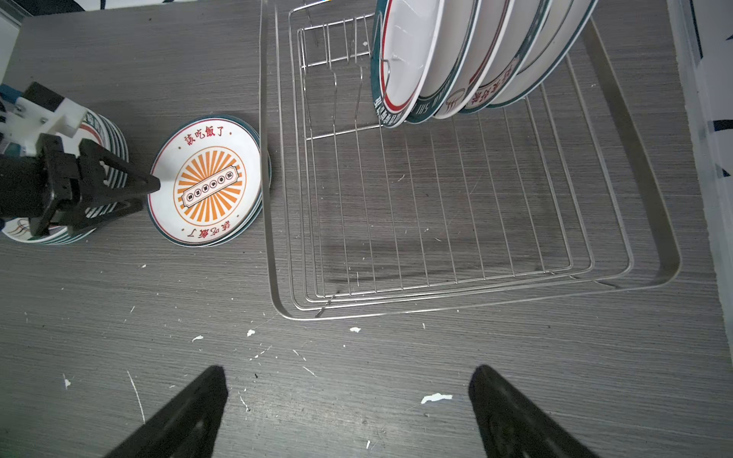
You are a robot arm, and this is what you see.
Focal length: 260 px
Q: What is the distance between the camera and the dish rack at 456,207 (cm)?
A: 32.1 centimeters
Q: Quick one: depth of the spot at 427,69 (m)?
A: 0.210 meters
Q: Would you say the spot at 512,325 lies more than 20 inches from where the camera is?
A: nope
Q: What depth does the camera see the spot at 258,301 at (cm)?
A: 33.8 centimeters
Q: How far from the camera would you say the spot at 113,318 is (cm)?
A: 36.7 centimeters
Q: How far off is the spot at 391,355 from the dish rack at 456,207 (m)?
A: 0.187 meters
